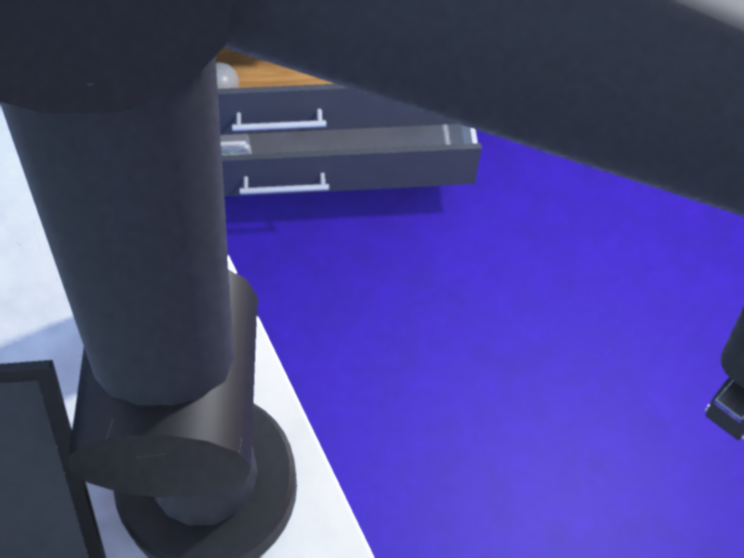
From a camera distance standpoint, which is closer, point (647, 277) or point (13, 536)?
point (13, 536)

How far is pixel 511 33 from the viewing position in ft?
1.00

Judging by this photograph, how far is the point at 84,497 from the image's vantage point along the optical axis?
64.3 centimetres

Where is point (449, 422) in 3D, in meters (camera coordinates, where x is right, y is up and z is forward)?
(0.140, -0.259, 1.789)

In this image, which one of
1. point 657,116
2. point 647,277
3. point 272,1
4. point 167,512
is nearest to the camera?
point 272,1

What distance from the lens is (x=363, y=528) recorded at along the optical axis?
66.43 inches

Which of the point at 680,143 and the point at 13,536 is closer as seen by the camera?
the point at 680,143

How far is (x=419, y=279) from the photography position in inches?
76.43

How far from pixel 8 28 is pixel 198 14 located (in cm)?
5.1

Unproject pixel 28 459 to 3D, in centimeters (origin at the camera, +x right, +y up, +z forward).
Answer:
(-21.5, -11.3, 61.9)

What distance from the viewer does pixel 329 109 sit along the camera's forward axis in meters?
1.72

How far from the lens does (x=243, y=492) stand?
2.280 ft

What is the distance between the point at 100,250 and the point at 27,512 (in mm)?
324

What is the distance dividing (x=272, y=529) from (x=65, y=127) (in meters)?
0.44

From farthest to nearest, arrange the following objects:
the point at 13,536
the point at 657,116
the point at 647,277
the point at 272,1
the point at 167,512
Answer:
the point at 647,277 → the point at 167,512 → the point at 13,536 → the point at 657,116 → the point at 272,1

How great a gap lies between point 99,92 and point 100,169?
63 millimetres

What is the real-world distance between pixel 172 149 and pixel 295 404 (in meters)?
0.46

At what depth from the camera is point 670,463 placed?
69.12 inches

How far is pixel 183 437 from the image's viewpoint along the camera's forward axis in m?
0.52

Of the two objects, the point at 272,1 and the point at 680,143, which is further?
the point at 680,143

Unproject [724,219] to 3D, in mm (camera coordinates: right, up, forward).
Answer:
(721, 121, 2025)

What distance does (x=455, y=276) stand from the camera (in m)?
1.95

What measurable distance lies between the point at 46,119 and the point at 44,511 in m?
0.39
